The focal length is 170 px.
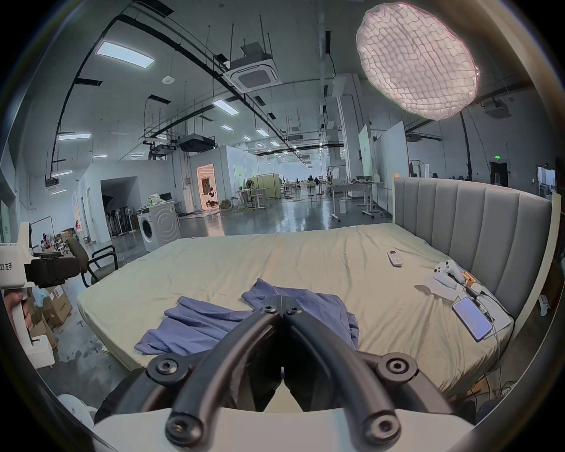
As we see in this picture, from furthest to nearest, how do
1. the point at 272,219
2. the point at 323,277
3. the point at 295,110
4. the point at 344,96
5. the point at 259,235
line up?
the point at 295,110
the point at 344,96
the point at 272,219
the point at 259,235
the point at 323,277

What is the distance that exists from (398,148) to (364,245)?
8.624 feet

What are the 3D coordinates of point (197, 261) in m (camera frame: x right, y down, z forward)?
(-0.496, 0.206, 0.877)

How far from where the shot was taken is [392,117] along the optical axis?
205.41 inches

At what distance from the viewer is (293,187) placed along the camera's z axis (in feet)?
23.361

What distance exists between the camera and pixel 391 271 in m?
0.556

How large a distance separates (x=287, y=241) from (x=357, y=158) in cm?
563.2

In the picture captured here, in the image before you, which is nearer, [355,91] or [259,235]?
[259,235]

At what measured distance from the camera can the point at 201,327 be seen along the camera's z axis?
397 mm

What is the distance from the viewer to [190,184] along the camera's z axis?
7244 mm

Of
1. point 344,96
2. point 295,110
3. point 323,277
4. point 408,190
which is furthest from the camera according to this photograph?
point 295,110

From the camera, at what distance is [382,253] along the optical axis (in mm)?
706

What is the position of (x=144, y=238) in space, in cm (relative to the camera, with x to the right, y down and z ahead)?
(-258.1, 22.3, 240.9)

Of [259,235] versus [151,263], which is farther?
[259,235]

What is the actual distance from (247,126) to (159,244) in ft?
22.122

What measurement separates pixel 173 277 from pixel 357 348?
82.9 cm

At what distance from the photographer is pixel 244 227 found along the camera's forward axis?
374.7 cm

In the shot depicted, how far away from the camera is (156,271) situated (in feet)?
2.547

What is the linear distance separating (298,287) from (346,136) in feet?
20.522

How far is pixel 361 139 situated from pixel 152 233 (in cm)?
526.3

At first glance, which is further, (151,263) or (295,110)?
(295,110)

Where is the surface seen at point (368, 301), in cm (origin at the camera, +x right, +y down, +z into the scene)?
(26.4, 23.2, 44.0)

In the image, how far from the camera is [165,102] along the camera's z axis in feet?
13.734
